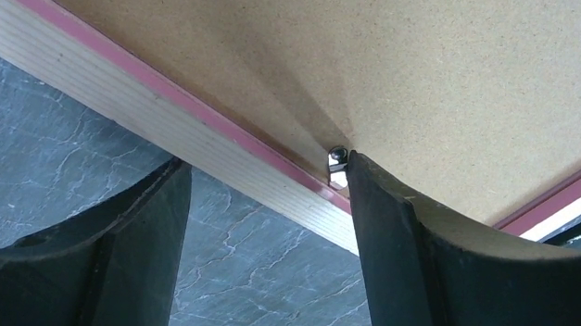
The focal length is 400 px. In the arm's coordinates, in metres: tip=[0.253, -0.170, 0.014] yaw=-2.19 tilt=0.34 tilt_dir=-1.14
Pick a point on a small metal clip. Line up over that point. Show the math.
Small metal clip: pixel (338, 153)
Going straight down, the gripper lands at: (269, 162)
Gap right in the image ~ 0.027 m
Gap up in the image ~ 0.001 m
Image right, in the arm's axes = (cos(yaw), sin(yaw)) = (cos(-2.19), sin(-2.19)) = (-0.580, -0.814)
Image up, in the arm's axes = (-sin(yaw), cos(yaw)) = (0.814, -0.580)
Move = gap right * image right + gap up * image up = 0.027 * (-0.580, -0.814) + 0.001 * (0.814, -0.580) = (-0.015, -0.023) m
Goal = tip + move = (0.253, -0.170) + (-0.015, -0.023) = (0.238, -0.193) m
Distance to move = sqrt((-0.015)**2 + (-0.023)**2) = 0.027 m
Already lined up (within 0.02 m)? 0.027 >= 0.02, so no
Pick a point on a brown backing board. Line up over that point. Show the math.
Brown backing board: pixel (414, 25)
Going straight down, the gripper lands at: (269, 162)
Gap right in the image ~ 0.046 m
Gap up in the image ~ 0.051 m
Image right, in the arm's axes = (cos(yaw), sin(yaw)) = (cos(-2.19), sin(-2.19)) = (-0.580, -0.814)
Image up, in the arm's axes = (-sin(yaw), cos(yaw)) = (0.814, -0.580)
Move = gap right * image right + gap up * image up = 0.046 * (-0.580, -0.814) + 0.051 * (0.814, -0.580) = (0.015, -0.067) m
Goal = tip + move = (0.253, -0.170) + (0.015, -0.067) = (0.268, -0.237) m
Distance to move = sqrt(0.015**2 + (-0.067)**2) = 0.069 m
Already lined up (within 0.02 m)? 0.069 >= 0.02, so no
